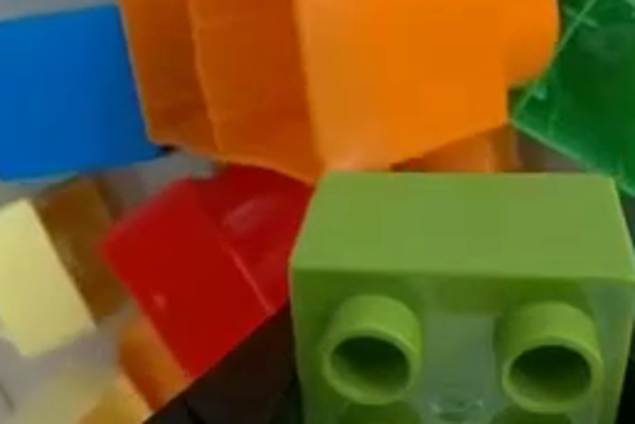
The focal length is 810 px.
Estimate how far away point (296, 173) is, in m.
0.119
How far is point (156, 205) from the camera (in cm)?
15.7
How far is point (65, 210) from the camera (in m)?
0.174
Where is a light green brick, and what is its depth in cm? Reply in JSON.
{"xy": [463, 269], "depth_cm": 7.6}
